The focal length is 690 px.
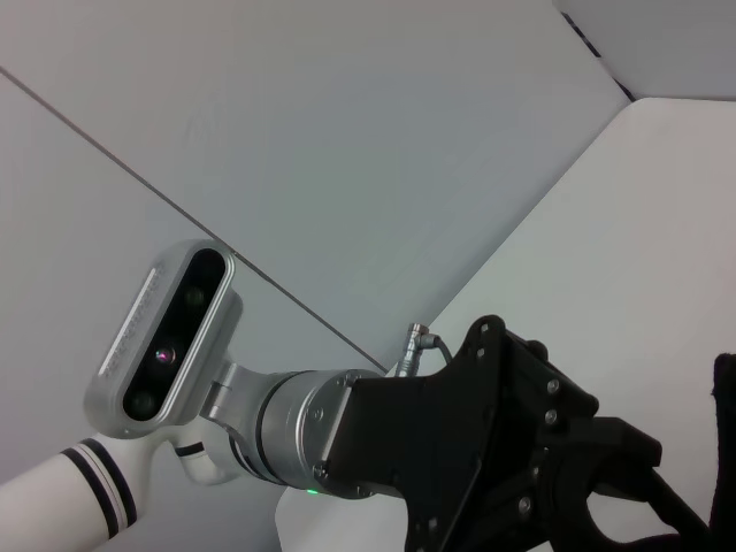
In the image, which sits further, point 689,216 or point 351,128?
point 351,128

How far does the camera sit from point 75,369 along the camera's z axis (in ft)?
2.27

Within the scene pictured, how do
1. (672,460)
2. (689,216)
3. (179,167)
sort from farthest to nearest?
1. (179,167)
2. (689,216)
3. (672,460)

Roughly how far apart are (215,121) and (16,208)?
0.20 meters

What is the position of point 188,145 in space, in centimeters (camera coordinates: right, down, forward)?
(-17.9, -12.6, 66.5)

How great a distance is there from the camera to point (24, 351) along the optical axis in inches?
26.53

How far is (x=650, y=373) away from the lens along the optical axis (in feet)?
1.62

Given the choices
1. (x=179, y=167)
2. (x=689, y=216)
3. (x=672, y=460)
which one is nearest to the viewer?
(x=672, y=460)

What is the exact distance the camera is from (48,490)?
0.40 metres

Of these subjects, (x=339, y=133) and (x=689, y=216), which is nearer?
(x=689, y=216)

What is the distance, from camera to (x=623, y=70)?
74.0 cm

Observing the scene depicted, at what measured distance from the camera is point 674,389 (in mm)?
472

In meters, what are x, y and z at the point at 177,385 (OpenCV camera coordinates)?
(-0.072, 0.039, 0.254)

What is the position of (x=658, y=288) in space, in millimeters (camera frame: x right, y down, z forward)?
(219, 8, 544)

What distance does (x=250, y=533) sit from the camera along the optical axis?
79.7 centimetres

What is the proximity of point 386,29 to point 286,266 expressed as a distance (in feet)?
0.84

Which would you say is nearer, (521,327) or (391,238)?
(521,327)

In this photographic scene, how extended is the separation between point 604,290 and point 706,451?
0.622 feet

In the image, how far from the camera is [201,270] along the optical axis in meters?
0.26

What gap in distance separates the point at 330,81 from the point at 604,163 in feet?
0.95

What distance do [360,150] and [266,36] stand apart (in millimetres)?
141

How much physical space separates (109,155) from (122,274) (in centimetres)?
11.4

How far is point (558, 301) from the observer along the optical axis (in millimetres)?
625
